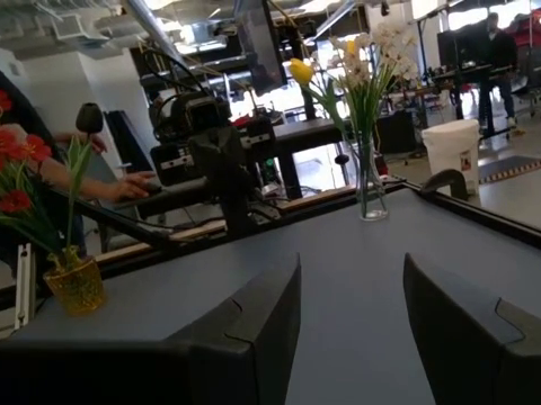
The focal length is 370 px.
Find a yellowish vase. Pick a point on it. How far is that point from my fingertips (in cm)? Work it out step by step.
Where the fingertips would meet: at (356, 265), depth ≈ 10.9 cm
Yellowish vase: at (76, 286), depth ≈ 56.4 cm
Forward = object depth - fingertip depth = 56.4 - 10.9 = 45.5 cm
Right of the fingertips ≈ -39.2 cm
Down from the fingertips ≈ 11.1 cm
Total distance = sqrt(forward^2 + right^2 + down^2) = sqrt(45.5^2 + (-39.2)^2 + 11.1^2) = 61.1 cm
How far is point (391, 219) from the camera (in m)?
0.67
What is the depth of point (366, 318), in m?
0.40
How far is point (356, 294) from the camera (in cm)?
45.5
